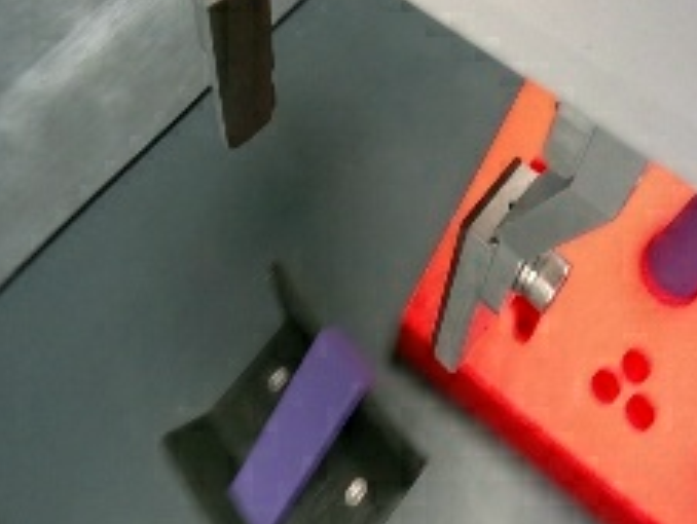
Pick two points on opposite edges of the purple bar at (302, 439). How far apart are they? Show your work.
Real span ≈ 3.4 cm
Endpoints: (270, 418), (322, 452)
Apparent span = sqrt((322 - 270)^2 + (452 - 418)^2) = 62 px
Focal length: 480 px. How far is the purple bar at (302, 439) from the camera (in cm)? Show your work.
Distance = focal length * real span / apparent span = 480 * 3.4 / 62 = 26.3 cm
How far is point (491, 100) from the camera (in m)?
0.390
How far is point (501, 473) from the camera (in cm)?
31.1
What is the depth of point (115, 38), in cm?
37.1
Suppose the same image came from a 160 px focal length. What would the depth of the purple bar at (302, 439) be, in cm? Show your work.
Distance = focal length * real span / apparent span = 160 * 3.4 / 62 = 8.8 cm
